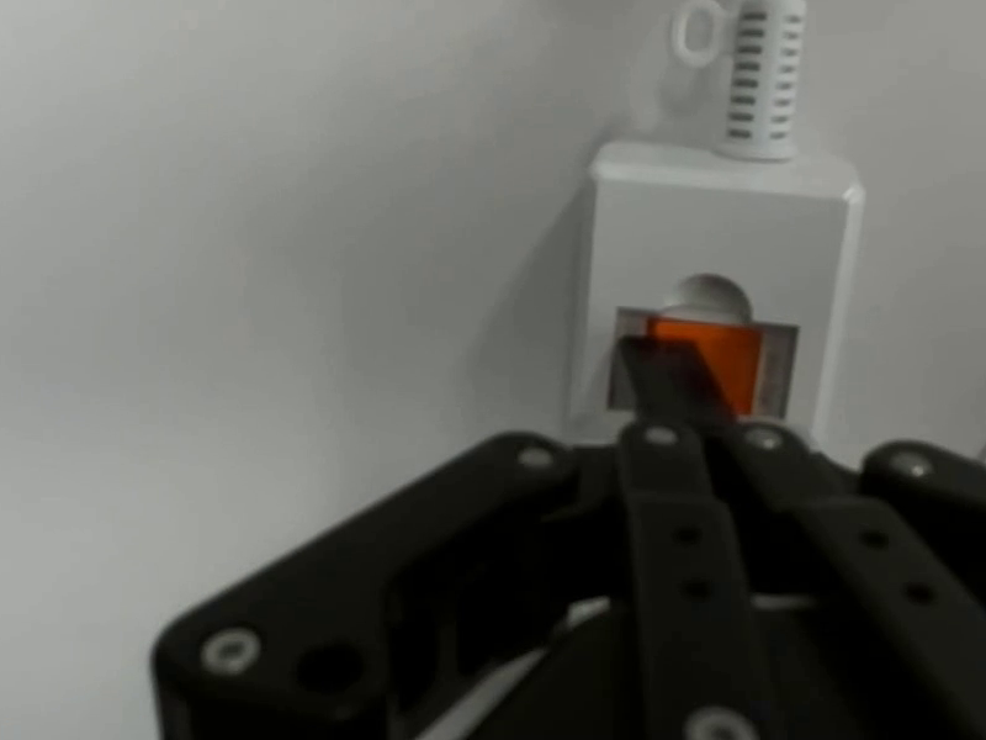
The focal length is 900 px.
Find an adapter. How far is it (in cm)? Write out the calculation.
Position in the image: (721, 232)
Opposite edges: (581, 285), (845, 310)
Size in pixels = √((845 − 581)² + (310 − 285)²) = 265 px
Actual size ≈ 4.7 cm
Distance = focal length × actual size / size in pixels = 900 × 4.7 / 265 = 16.0 cm
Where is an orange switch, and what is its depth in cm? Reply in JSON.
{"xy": [726, 343], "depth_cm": 16.5}
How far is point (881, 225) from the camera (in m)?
0.189
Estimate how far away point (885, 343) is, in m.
0.196
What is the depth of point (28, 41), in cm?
22.3
